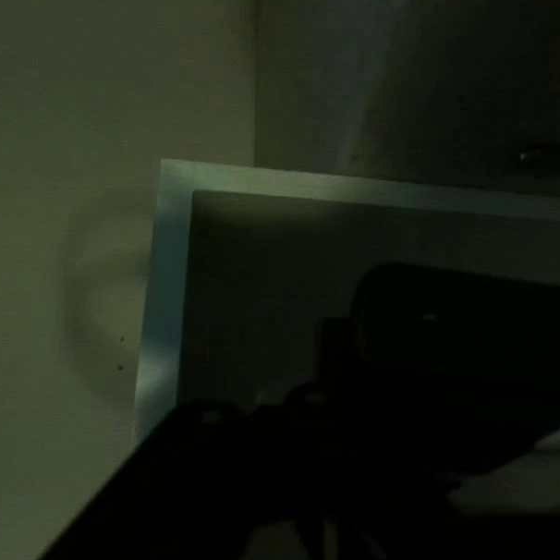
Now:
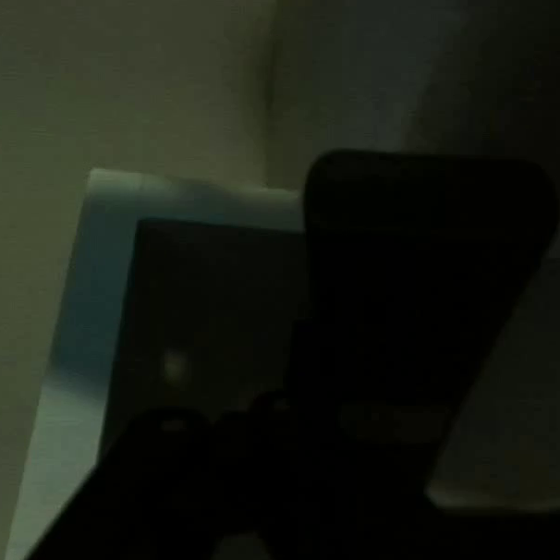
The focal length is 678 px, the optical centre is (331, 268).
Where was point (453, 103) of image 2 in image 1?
[387, 116]
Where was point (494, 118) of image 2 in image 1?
[413, 125]
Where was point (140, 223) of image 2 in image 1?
[194, 196]
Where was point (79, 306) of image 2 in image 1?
[163, 244]
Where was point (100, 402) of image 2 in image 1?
[181, 299]
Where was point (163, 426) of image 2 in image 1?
on the gripper
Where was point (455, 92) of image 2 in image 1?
[387, 111]
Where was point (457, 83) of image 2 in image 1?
[388, 105]
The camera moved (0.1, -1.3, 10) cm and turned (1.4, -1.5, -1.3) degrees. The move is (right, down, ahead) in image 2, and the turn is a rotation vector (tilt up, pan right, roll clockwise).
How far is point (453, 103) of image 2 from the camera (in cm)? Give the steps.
Same point in image 1: (387, 116)
Lens distortion: small
Without the rotation = (387, 116) rotated by (-1.4, 1.5, 1.3) degrees = (408, 134)
Disparity in x = 408 - 453 = -45 px
Pixels from centre = 408 - 331 = 77 px
Depth = (focal length * move right - pixels from centre * move ahead) / disparity = (678 * 0.1 - 77 * 10) / (-45) = (67.8 - 770) / (-45) = -702.2 / (-45) = 15.6 cm
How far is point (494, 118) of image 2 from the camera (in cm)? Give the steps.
Same point in image 1: (413, 125)
Lens distortion: small
Without the rotation = (413, 125) rotated by (-1.4, 1.5, 1.3) degrees = (434, 144)
Disparity in x = 434 - 494 = -60 px
Pixels from centre = 434 - 331 = 103 px
Depth = (focal length * move right - pixels from centre * move ahead) / disparity = (678 * 0.1 - 103 * 10) / (-60) = (67.8 - 1030) / (-60) = -962.2 / (-60) = 16.0 cm
